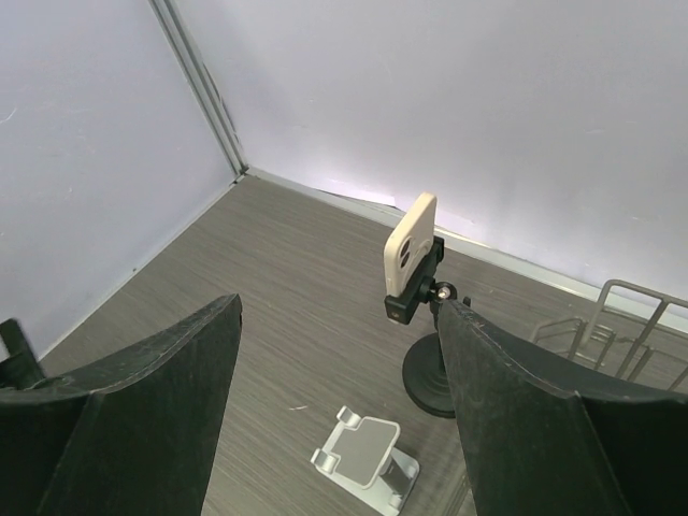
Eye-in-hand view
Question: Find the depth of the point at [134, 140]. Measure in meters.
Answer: 0.746 m

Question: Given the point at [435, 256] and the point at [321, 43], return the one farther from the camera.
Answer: the point at [321, 43]

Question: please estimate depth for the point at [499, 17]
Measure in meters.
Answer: 0.431 m

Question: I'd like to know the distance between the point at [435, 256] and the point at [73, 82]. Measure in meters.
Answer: 0.614 m

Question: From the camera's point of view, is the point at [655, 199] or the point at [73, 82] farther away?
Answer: the point at [73, 82]

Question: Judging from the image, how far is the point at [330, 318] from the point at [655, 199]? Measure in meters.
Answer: 0.432 m

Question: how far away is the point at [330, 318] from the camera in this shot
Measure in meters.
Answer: 0.622 m

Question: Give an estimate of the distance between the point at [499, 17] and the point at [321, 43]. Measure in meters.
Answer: 0.255 m

